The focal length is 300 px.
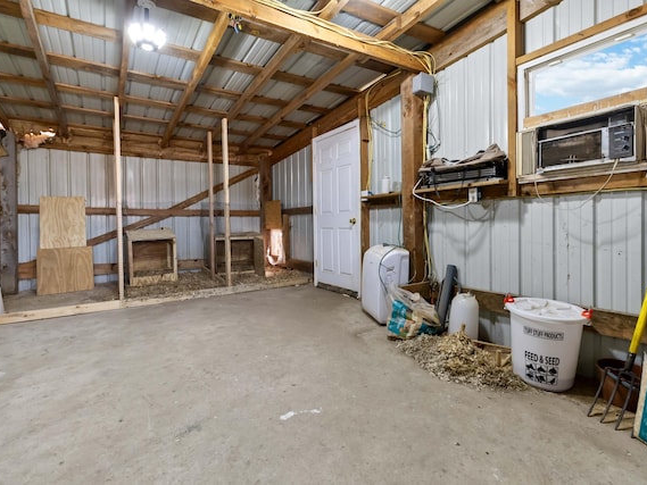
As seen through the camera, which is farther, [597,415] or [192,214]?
[192,214]

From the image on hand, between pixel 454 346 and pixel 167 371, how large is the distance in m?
2.01

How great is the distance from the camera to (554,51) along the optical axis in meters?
2.18

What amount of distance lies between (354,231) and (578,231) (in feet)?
8.00

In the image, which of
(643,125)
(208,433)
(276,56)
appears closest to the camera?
(208,433)

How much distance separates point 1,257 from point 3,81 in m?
2.44

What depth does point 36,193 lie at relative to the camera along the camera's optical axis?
4.74m

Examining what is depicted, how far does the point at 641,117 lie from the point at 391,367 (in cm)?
211

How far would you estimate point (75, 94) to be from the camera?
3.88m

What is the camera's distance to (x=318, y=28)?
8.21 ft

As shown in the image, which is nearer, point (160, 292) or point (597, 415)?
point (597, 415)

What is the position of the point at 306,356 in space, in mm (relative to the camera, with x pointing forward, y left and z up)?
(2310, 135, -867)

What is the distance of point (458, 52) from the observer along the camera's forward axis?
2831 millimetres

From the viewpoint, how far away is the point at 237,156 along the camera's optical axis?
649 centimetres

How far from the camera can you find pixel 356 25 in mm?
2806

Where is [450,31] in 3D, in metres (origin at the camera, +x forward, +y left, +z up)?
(2.90, -1.18, 1.98)

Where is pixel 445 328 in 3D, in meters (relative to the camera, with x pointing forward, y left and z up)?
(2.76, -1.08, -0.77)

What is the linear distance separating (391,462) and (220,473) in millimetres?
704

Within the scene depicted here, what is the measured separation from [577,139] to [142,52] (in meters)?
3.87

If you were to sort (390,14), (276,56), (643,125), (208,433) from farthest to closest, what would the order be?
1. (276,56)
2. (390,14)
3. (643,125)
4. (208,433)

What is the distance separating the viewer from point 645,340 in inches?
71.8

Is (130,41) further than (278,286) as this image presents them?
No

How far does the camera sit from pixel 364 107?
398 cm
